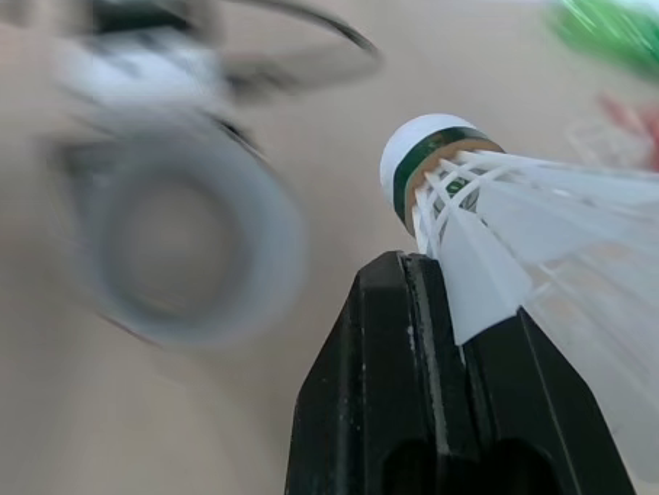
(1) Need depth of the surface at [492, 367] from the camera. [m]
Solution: I'd say 0.062m.
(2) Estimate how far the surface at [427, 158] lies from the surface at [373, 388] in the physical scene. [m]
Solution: The distance is about 0.059m.
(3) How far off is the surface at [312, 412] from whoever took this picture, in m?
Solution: It's roughly 0.063m from the lens.
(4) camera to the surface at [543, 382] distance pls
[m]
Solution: I'd say 0.062m.
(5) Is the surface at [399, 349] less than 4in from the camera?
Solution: yes
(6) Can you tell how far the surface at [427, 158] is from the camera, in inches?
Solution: Estimated at 4.2in.
